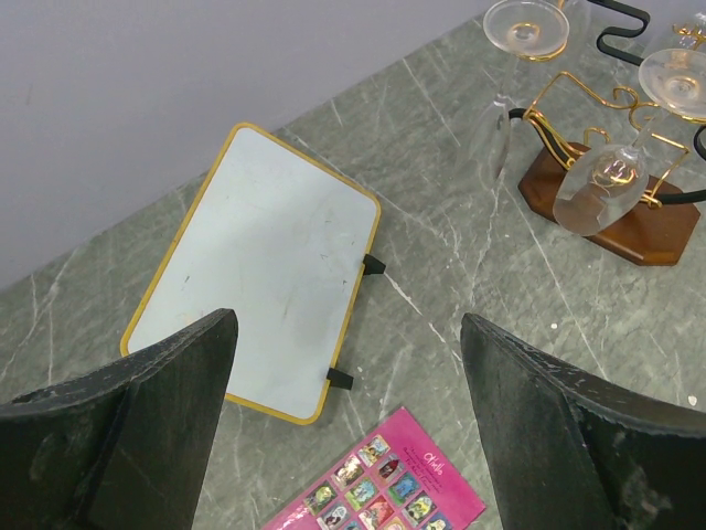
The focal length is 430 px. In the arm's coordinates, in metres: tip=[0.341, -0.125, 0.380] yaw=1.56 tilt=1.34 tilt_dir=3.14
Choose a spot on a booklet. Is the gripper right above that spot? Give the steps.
Booklet: at (395, 483)
Going straight down, the gripper lands at: (379, 435)
Gap right in the picture ≈ 0.017 m
Gap up in the picture ≈ -0.047 m
Picture right, in the arm's axes = (cos(yaw), sin(yaw)) = (cos(1.56), sin(1.56)) = (0.011, 1.000)
Picture up, in the arm's axes = (-sin(yaw), cos(yaw)) = (-1.000, 0.011)
Move = gap right × picture right + gap up × picture up = 0.017 × (0.011, 1.000) + (-0.047) × (-1.000, 0.011) = (0.047, 0.016) m
New position = tip + move = (0.341, -0.125) + (0.047, 0.016) = (0.388, -0.109) m
Distance to move = √(0.047² + 0.016²) = 0.050 m
Lined up (within 0.02 m)? 0.050 ≥ 0.02, so no
